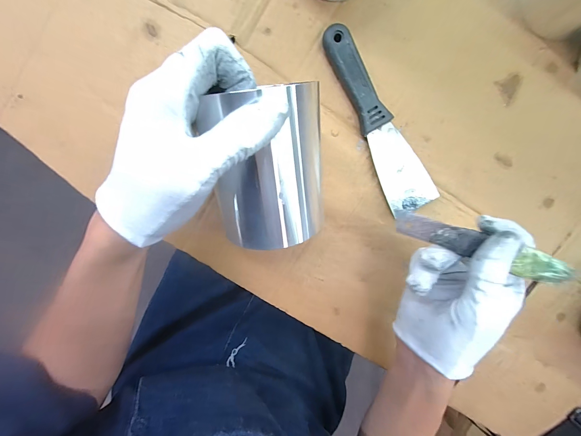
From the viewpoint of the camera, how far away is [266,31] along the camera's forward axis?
0.809 ft

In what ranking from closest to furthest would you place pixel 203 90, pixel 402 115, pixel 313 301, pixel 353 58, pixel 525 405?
1. pixel 203 90
2. pixel 353 58
3. pixel 402 115
4. pixel 313 301
5. pixel 525 405

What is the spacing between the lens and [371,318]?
29.5cm

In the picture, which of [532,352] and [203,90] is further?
[532,352]

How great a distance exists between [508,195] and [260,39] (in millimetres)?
301

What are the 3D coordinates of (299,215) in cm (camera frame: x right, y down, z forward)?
(0.7, -0.2, 21.2)

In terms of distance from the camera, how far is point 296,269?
28.6cm

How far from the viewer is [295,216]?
0.21 m

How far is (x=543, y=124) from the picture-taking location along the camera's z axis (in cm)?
27.7

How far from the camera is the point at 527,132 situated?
10.95 inches

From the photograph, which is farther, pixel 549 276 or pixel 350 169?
pixel 350 169

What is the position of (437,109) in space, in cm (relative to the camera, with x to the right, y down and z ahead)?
(14.8, -10.9, 26.6)

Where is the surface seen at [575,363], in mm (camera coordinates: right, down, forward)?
(346, 177, 322)

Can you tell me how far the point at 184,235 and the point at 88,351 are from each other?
4.81 inches

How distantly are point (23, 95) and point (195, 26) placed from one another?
0.21 m

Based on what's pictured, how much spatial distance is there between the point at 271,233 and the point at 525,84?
0.975 ft

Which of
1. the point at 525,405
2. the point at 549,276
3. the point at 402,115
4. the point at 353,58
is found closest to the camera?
the point at 549,276

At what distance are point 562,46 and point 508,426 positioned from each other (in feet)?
1.45

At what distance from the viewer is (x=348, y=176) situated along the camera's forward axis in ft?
0.90

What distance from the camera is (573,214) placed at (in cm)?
28.9

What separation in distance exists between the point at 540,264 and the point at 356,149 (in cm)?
17.1

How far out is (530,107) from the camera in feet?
0.89
